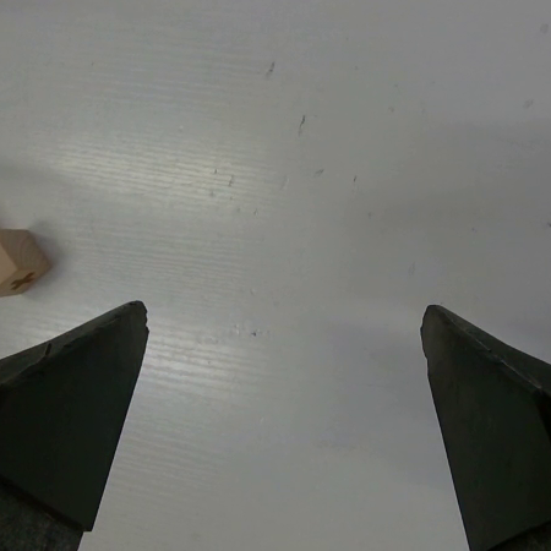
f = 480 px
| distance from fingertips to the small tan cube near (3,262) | 201 mm |
